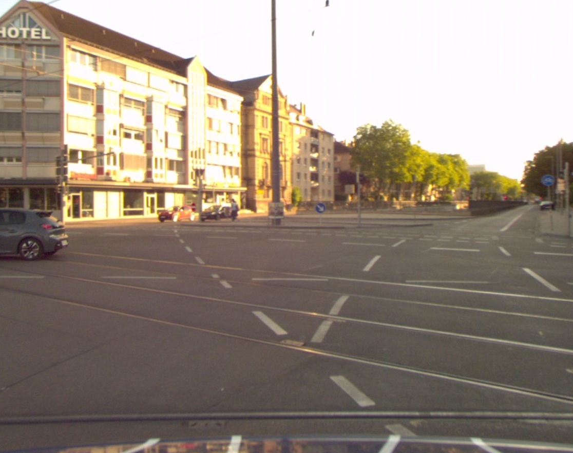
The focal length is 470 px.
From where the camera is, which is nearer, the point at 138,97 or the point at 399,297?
the point at 399,297

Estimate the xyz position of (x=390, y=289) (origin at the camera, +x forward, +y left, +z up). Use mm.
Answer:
(9276, -1874, -1179)

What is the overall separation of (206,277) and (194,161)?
153 feet

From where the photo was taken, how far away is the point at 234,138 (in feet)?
209

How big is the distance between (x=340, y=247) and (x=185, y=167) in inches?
1639

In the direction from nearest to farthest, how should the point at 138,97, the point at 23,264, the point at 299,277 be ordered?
1. the point at 299,277
2. the point at 23,264
3. the point at 138,97

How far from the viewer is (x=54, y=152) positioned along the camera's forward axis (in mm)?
38889

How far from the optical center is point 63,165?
36629mm

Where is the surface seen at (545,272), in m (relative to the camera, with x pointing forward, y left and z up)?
(11.81, -5.90, -1.04)

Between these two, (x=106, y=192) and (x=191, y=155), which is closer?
(x=106, y=192)

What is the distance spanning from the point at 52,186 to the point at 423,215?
1314 inches

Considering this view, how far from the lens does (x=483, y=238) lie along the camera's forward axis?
22242mm

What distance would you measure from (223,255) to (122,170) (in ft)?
112

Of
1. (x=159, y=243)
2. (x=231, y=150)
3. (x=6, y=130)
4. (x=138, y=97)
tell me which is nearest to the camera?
(x=159, y=243)

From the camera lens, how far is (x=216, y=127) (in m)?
59.6

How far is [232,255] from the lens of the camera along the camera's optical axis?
14.3 m

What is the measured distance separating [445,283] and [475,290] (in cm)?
81

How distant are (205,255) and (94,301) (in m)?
6.55

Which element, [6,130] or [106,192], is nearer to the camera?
[6,130]

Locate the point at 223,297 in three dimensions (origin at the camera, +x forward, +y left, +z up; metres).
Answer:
(8.24, 1.21, -1.24)

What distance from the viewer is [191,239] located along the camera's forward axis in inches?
764

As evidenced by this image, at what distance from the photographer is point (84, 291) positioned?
852 centimetres

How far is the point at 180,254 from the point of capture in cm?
1430
